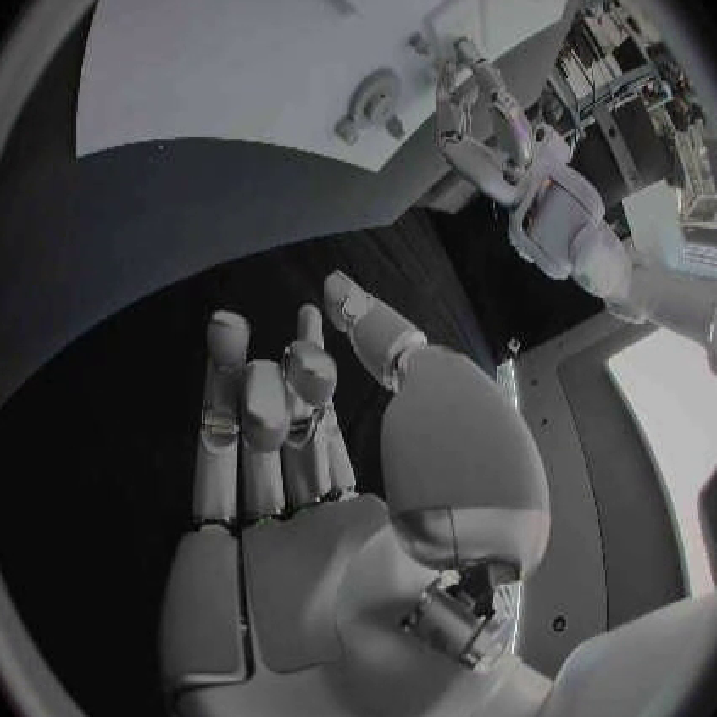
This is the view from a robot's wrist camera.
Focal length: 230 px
The scene depth at point (355,148) is 25.2 cm.
Point (363,205) has a depth from the camera of 47.9 cm.
Relative to the camera, point (265,194) sits at a depth of 22.7 cm.
As for point (350,158) and point (205,151), the farther away is point (350,158).
Judging by eye, point (253,129) is 13.7 cm from the camera.
The distance from the camera to point (238,126) is 12.4 cm.
